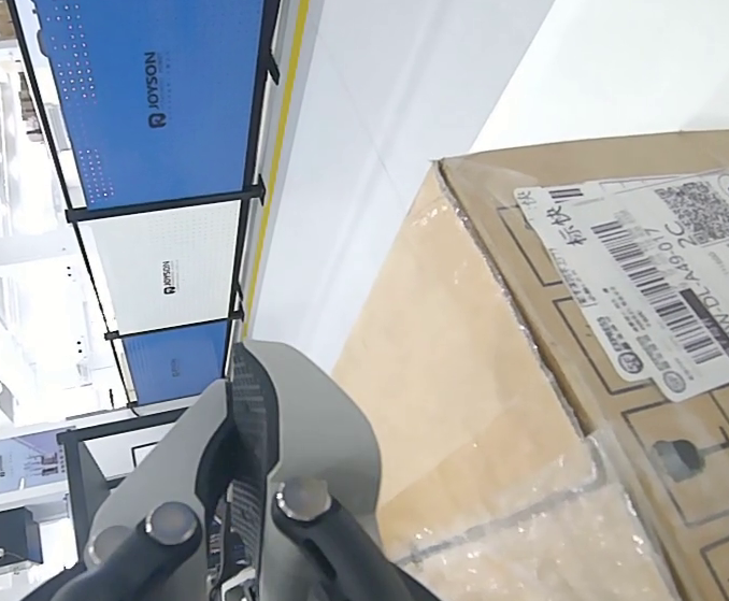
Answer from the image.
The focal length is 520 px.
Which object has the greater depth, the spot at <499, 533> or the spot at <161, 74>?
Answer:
spot at <161, 74>
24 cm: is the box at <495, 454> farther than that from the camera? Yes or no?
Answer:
No
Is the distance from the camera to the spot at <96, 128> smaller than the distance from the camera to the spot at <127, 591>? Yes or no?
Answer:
No
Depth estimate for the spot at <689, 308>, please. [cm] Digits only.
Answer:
18.3
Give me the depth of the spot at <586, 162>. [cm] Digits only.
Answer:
21.4
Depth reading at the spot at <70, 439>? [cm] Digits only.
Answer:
81.3
